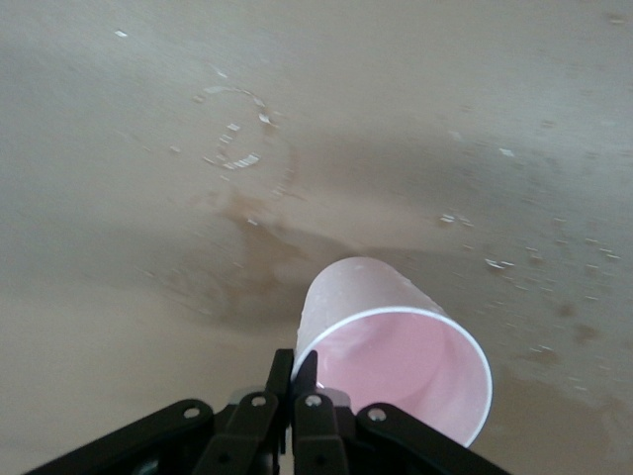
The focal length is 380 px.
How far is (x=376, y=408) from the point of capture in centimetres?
11.2

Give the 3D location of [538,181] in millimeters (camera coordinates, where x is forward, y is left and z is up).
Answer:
(227, -131, 36)

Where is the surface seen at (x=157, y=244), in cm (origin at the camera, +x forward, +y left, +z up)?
(23.7, 10.1, -0.2)

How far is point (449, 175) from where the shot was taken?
0.741 ft

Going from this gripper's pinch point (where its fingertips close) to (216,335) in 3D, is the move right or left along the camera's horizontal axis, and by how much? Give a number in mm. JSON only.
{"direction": "left", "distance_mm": 60}

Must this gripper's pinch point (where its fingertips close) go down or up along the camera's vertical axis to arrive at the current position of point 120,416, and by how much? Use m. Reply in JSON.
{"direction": "down", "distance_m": 0.065}

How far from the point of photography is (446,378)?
17.9cm

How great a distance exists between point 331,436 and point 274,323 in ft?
0.539

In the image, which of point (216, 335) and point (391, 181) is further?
point (216, 335)

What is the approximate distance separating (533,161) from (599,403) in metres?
0.192

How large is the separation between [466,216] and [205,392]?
215mm

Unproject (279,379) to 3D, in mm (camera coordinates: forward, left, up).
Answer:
(135, 14, -49)

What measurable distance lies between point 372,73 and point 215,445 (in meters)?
0.191

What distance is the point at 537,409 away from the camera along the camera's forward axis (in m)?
0.280

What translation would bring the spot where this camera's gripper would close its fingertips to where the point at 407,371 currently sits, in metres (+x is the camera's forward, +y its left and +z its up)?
(0.037, -0.057, -0.006)

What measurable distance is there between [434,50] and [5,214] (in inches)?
10.53

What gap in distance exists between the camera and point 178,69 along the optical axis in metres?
0.206

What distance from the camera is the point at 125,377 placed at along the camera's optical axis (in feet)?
0.879

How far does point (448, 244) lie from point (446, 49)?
111mm

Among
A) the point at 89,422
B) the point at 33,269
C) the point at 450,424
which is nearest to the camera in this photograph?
the point at 450,424

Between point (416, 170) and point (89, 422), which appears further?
point (89, 422)

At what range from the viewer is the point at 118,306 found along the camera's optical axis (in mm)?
250

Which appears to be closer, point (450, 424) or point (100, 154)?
point (450, 424)

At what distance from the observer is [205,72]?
0.679ft

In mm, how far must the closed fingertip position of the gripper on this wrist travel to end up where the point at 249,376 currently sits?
116

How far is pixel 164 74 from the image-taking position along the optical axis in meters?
0.207

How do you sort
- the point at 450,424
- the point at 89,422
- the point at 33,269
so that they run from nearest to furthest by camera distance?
1. the point at 450,424
2. the point at 33,269
3. the point at 89,422
